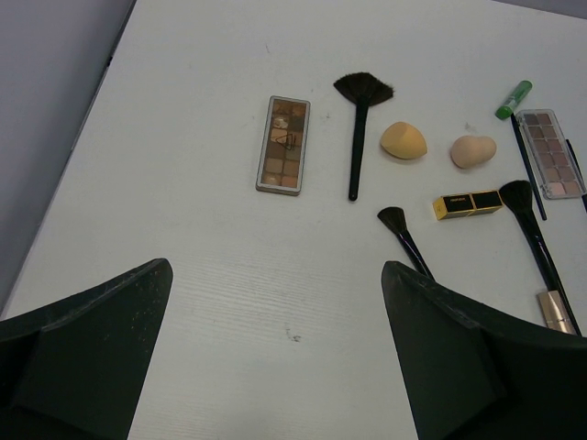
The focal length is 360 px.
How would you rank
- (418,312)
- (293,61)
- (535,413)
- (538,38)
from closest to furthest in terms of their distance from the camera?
(535,413) → (418,312) → (293,61) → (538,38)

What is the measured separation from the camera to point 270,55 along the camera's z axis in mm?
480

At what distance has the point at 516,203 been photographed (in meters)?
0.428

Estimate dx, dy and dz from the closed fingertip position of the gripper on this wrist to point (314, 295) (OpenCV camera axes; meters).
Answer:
(0.032, 0.056, 0.227)

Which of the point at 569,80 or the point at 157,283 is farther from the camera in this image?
the point at 569,80

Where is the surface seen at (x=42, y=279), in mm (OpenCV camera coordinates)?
(-249, 53, 359)

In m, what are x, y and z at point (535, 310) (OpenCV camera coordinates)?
(0.272, 0.092, 0.390)

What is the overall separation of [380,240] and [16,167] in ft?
1.320

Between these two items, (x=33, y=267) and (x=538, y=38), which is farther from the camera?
(x=538, y=38)

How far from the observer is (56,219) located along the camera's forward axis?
38.1cm

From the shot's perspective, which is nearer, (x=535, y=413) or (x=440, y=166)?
(x=535, y=413)

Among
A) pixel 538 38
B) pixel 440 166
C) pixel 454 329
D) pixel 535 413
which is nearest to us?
pixel 535 413

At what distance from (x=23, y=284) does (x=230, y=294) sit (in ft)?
0.681

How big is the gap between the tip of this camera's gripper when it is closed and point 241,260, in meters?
0.238

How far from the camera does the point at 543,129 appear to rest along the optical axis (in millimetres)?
471

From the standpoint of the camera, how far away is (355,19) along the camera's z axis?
514 mm

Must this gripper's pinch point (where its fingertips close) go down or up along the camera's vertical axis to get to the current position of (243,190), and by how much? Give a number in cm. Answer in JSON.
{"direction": "up", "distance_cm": 5.8}

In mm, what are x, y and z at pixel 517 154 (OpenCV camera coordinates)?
(297, -93, 459)

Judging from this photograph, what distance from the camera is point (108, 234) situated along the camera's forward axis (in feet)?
1.247

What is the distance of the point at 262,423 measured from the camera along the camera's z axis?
33.1 cm

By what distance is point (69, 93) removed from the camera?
0.433 m

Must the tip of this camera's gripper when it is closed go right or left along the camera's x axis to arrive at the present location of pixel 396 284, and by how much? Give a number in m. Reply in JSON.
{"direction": "right", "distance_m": 0.046}

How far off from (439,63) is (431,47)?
3.0 centimetres

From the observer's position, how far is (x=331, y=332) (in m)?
0.365

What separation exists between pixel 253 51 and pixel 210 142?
15.1 cm

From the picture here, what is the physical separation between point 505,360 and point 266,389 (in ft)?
1.019

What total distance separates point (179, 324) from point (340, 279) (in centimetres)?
17.2
